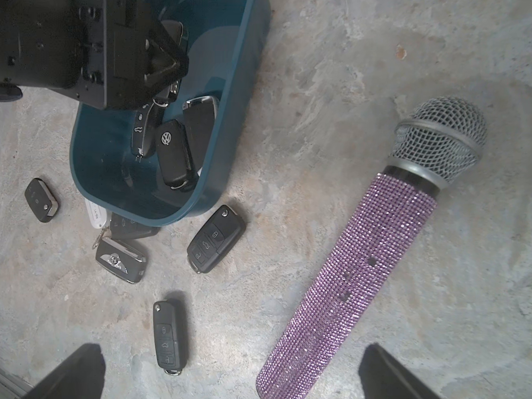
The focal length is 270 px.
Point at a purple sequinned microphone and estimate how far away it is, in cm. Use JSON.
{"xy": [440, 137], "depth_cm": 16.1}
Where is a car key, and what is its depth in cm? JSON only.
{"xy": [214, 240], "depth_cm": 25.8}
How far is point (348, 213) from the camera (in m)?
0.225
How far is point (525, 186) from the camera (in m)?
0.180
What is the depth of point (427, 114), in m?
0.168
